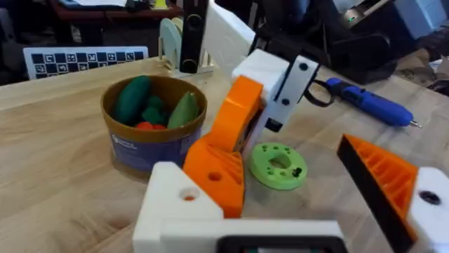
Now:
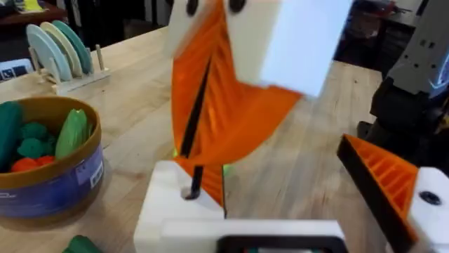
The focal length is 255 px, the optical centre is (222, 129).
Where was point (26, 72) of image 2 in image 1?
[142, 57]
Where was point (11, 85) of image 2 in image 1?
[139, 64]
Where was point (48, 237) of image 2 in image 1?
[146, 189]
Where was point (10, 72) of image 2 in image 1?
[132, 55]
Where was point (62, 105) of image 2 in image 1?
[181, 86]
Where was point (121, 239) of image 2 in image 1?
hidden
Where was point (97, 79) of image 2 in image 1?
[202, 72]
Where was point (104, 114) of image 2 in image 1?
hidden
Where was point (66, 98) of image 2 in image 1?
[184, 82]
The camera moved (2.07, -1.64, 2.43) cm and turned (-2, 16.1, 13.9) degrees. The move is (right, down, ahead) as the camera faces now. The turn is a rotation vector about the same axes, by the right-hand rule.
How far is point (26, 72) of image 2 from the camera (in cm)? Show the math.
In image 1: (142, 57)
Lens distortion: small
Corrected for the turn = (142, 57) rotated by (2, -16.1, -13.9) degrees = (32, 70)
Shift in x = 32 - 26 = 6 px, too small to triangulate
Estimated depth ≈ 128.7 cm
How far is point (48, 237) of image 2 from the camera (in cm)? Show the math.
In image 1: (146, 189)
Lens distortion: small
Corrected for the turn = (146, 189) rotated by (2, -16.1, -13.9) degrees = (79, 214)
Shift in x = 79 - 48 = 31 px
Pixels from centre = 79 - 222 = -143 px
Depth = (focal length · move right - pixels from centre · move ahead) / shift = (255 · 2.07 - (-143) · 2.43) / 31 = (527.85 - (-347.49)) / 31 = 875.34 / 31 = 28.2 cm
